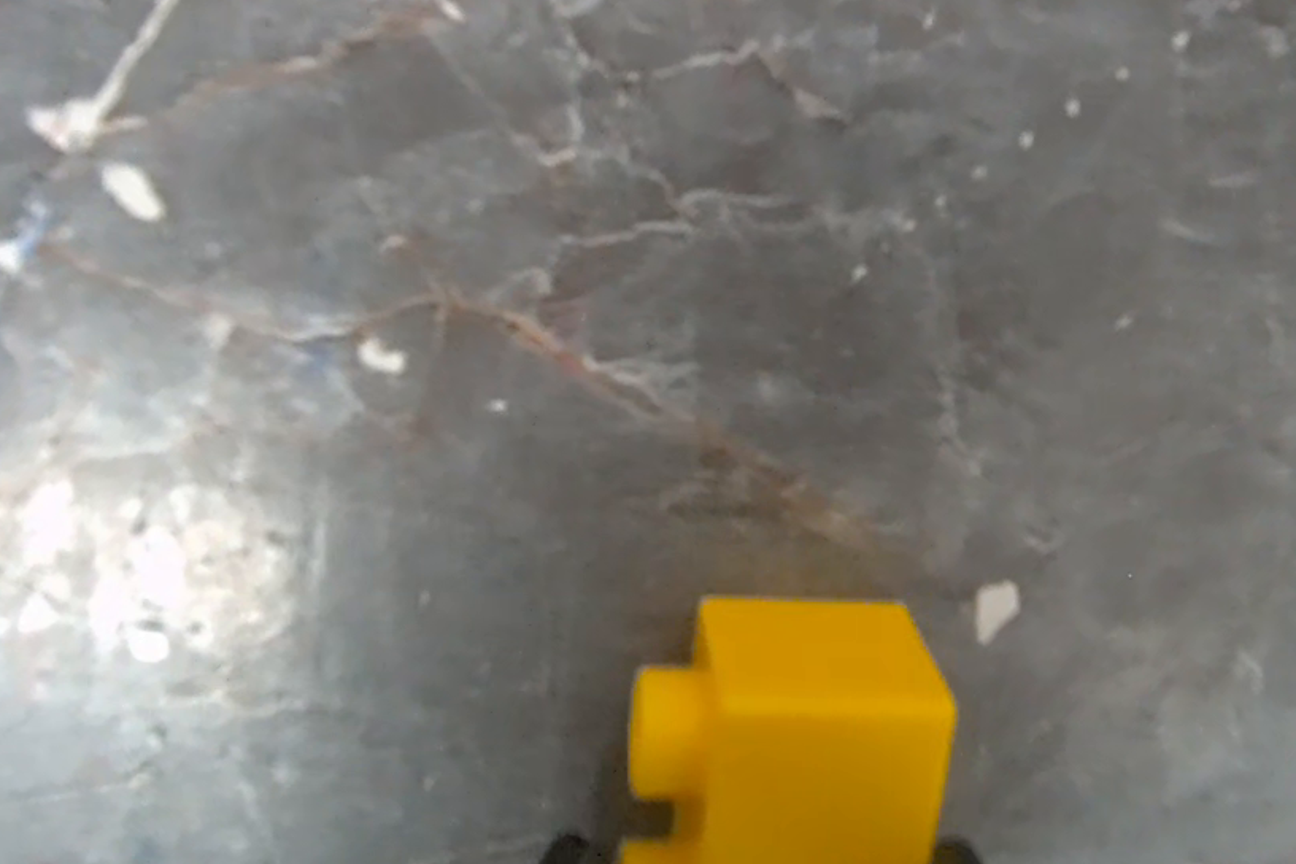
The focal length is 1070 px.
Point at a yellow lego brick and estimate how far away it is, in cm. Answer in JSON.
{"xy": [793, 740], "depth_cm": 8.2}
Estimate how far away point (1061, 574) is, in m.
0.097
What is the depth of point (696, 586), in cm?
9.1
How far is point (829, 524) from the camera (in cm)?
9.2
